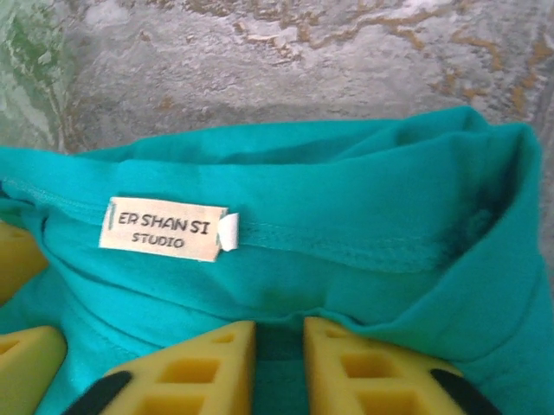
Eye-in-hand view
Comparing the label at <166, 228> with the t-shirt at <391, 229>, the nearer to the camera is the t-shirt.
